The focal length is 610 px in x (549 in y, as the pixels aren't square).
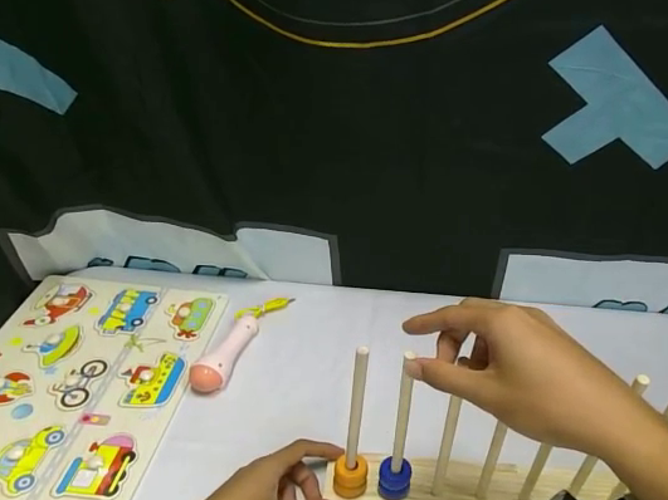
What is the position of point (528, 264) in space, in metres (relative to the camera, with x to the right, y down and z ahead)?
(0.228, 0.020, 0.694)

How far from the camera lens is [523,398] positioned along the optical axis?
0.320 meters

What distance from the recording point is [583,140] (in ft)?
1.796

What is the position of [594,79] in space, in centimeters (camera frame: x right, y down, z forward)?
(22.5, -16.5, 50.3)

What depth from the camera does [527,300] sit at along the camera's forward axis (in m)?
0.734

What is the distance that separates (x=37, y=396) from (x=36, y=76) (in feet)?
1.113

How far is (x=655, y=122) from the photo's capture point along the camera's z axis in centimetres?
52.4

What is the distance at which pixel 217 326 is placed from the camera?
710 mm

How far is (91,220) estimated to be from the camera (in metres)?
0.763

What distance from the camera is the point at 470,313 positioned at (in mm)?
365

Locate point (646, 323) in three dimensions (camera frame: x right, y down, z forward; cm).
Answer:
(38.6, 10.2, 71.7)

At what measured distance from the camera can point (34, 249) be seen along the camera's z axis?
2.390ft

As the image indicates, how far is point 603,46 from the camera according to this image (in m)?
0.485
